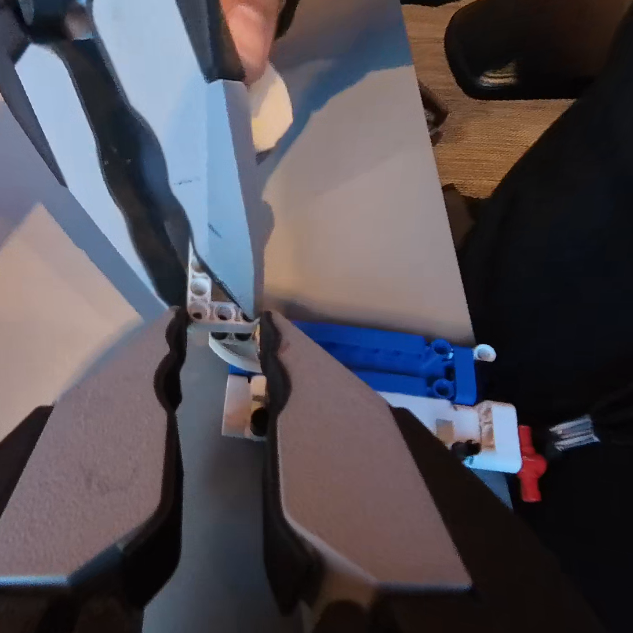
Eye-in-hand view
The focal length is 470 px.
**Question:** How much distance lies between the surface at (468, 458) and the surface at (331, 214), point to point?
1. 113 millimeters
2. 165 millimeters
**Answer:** 1

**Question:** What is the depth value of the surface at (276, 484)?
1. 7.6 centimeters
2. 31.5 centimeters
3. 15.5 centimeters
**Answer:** 1

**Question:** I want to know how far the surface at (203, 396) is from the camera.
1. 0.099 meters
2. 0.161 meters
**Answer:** 2

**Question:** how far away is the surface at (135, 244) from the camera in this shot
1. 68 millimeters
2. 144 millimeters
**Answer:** 2

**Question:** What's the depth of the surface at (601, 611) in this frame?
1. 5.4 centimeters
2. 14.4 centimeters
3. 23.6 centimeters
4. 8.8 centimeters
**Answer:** 2

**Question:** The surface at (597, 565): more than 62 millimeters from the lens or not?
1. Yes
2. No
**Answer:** 1

